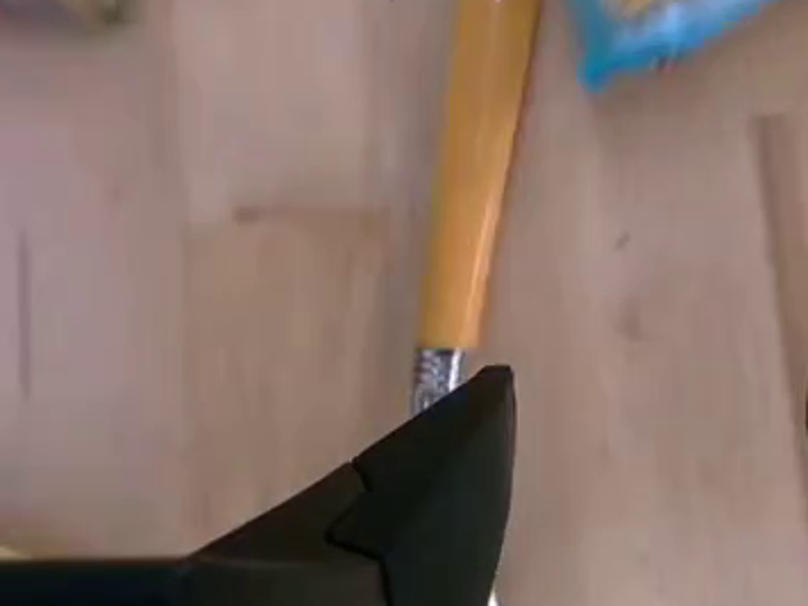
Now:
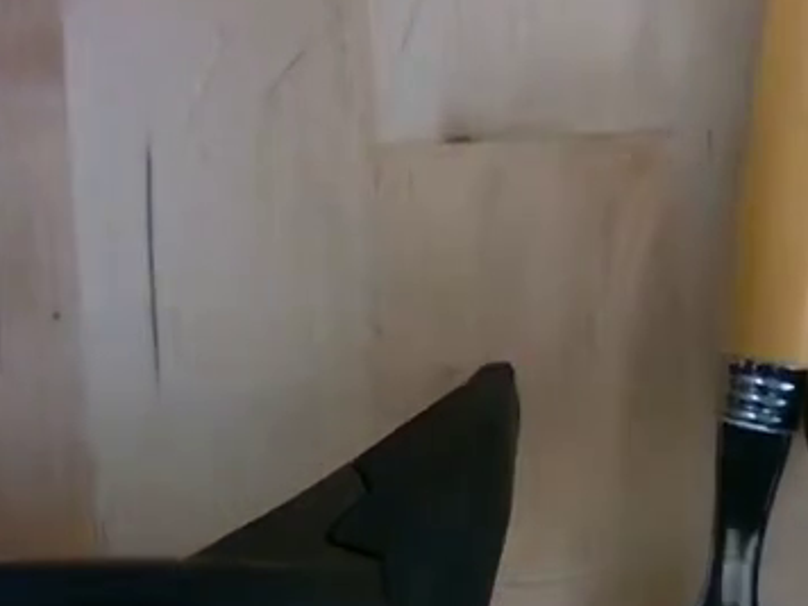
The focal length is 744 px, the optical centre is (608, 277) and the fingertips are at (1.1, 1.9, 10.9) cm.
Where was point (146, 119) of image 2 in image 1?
[25, 213]
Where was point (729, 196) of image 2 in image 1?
[427, 246]
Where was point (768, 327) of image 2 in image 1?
[443, 323]
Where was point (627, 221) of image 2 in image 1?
[359, 265]
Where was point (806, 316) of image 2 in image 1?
[467, 310]
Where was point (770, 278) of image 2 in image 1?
[445, 291]
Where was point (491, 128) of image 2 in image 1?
[266, 210]
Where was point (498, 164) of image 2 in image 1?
[271, 234]
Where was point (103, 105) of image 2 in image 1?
out of view
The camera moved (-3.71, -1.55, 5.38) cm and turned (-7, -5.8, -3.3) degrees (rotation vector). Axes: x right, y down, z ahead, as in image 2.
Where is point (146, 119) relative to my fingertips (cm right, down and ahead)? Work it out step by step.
Match in image 1: (25, 213)
Lens distortion: small, but the parallax is too slight for a reliable depth
Depth ~ 9.9 cm
Right of the camera = (x - centre x) * depth / focal length = (146 - 608) * 9.9 / 744 = -6.1 cm
Down from the camera = (y - centre y) * depth / focal length = (119 - 277) * 9.9 / 744 = -2.1 cm
Offset = (right, down, depth) - fingertips = (-6.1, -2.1, 9.9) - (1.1, 1.9, 10.9) = (-7.2, -4.0, -1.0) cm
Between the fingers? no
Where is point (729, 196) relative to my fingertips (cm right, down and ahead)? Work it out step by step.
Match in image 1: (427, 246)
Lens distortion: small
With the camera's turn undone = (427, 246) rotated by (7, 5.8, 3.3) degrees = (508, 147)
Disparity in x = 508 - 729 = -221 px
Pixels from centre = 508 - 608 = -100 px
Depth = (focal length * move right - pixels from centre * move ahead) / disparity = (744 * (-3.71) - (-100) * 5.38) / (-221) = (-2760.24 - (-538)) / (-221) = -2222.24 / (-221) = 10.1 cm
Right of the camera = (x - centre x) * depth / focal length = (729 - 608) * 10.1 / 744 = 1.6 cm
Down from the camera = (y - centre y) * depth / focal length = (196 - 277) * 10.1 / 744 = -1.1 cm
Offset = (right, down, depth) - fingertips = (1.6, -1.1, 10.1) - (1.1, 1.9, 10.9) = (0.5, -3.0, -0.8) cm
Between the fingers? no
